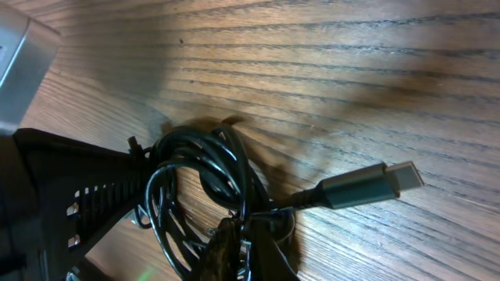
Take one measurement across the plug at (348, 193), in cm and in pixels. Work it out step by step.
Real size ≈ 1.2 cm
Edges: (345, 173), (351, 206)
Size in pixels = sqrt((351 - 345)^2 + (206 - 173)^2) = 34 px
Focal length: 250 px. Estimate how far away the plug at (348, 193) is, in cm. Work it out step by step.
Distance from the camera = focal length * real size / size in pixels = 250 * 1.2 / 34 = 8.8 cm
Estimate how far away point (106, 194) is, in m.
0.145
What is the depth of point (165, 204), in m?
0.186
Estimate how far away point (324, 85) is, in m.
0.108
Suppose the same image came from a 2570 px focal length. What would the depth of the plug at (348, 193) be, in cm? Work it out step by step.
Distance from the camera = focal length * real size / size in pixels = 2570 * 1.2 / 34 = 90.7 cm
